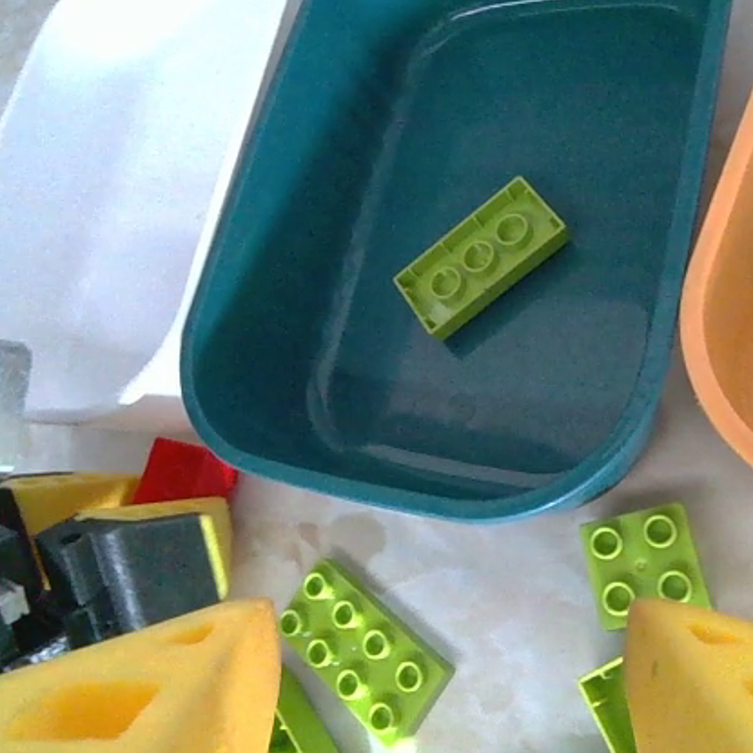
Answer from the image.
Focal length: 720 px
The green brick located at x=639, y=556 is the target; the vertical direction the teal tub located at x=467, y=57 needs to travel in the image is down.
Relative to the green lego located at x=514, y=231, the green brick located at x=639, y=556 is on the right in the image.
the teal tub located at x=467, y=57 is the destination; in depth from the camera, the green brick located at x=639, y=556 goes farther
